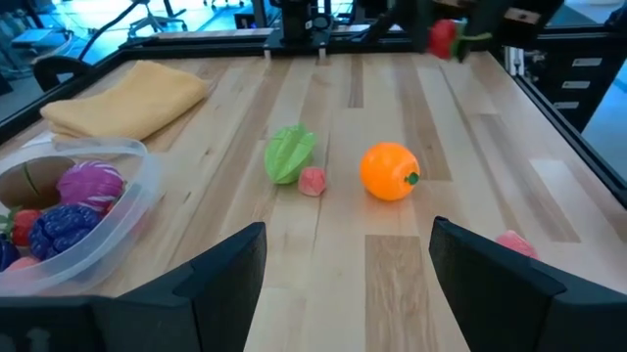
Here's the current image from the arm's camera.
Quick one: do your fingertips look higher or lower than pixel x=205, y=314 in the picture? The fingertips are higher in the picture.
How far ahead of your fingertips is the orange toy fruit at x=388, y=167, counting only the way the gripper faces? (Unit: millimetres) About 179 millimetres.
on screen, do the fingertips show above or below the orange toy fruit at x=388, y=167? The fingertips appear below the orange toy fruit at x=388, y=167 in the shot.
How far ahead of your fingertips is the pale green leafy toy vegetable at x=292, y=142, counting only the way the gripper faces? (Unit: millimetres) About 233 millimetres.
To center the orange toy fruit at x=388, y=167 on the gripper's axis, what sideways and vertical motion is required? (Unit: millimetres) The alignment correction needed for the orange toy fruit at x=388, y=167 in the gripper's own frame is 54 millimetres to the right and 33 millimetres down.
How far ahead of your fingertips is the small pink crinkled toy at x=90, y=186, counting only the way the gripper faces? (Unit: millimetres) About 167 millimetres.
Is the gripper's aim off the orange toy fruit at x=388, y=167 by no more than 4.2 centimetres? no
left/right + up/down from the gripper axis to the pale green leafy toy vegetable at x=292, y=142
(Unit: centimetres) The gripper should go 3.7 centimetres to the left and 2.2 centimetres down.
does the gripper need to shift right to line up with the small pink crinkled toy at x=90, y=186 no
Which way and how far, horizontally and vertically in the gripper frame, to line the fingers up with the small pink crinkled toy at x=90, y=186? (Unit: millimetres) To center the small pink crinkled toy at x=90, y=186 on the tool axis, the gripper moves 214 millimetres to the left and 47 millimetres down.
